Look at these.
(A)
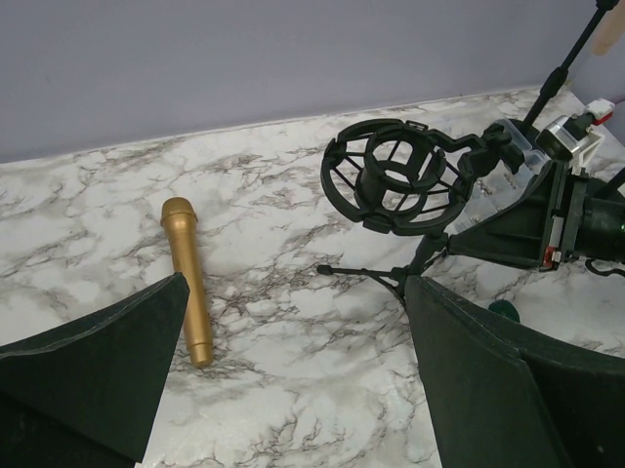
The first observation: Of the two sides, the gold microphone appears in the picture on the left.
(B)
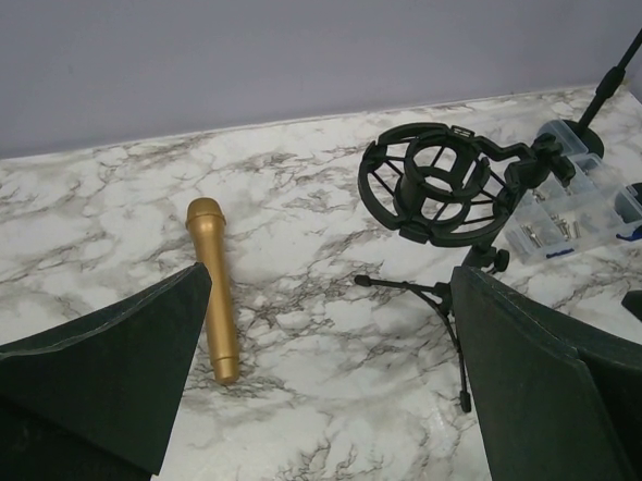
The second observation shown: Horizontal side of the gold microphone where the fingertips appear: right
